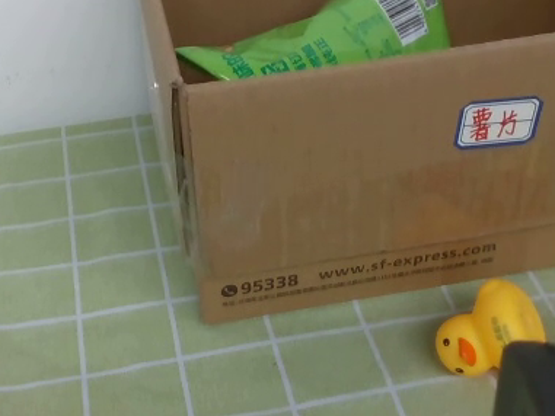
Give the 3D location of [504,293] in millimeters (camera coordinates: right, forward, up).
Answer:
(109, 435, -41)

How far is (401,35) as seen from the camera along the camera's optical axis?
0.504 m

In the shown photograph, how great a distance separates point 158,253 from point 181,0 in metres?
0.161

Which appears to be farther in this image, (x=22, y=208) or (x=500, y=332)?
(x=22, y=208)

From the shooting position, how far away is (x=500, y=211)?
1.503 ft

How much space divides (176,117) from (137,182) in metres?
0.201

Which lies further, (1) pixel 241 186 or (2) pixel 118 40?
(2) pixel 118 40

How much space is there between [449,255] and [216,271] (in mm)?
127

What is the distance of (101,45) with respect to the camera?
59.1 centimetres

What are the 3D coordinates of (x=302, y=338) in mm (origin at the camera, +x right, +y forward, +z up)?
(13, 466, -69)

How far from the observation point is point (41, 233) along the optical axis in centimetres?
52.9

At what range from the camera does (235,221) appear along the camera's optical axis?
1.369ft

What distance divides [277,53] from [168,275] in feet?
0.466

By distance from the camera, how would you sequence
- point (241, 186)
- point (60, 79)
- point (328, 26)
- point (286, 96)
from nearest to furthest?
1. point (286, 96)
2. point (241, 186)
3. point (328, 26)
4. point (60, 79)

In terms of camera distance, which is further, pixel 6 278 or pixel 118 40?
pixel 118 40

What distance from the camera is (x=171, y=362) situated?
454mm

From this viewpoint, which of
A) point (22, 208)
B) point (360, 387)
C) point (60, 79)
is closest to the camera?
point (360, 387)

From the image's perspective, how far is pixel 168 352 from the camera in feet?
1.505

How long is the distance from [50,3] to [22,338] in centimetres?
22.6

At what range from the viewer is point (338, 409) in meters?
0.432

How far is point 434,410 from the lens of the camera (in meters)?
0.432

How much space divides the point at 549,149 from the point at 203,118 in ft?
0.571

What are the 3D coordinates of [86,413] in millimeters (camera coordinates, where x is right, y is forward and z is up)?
(-93, 428, -101)
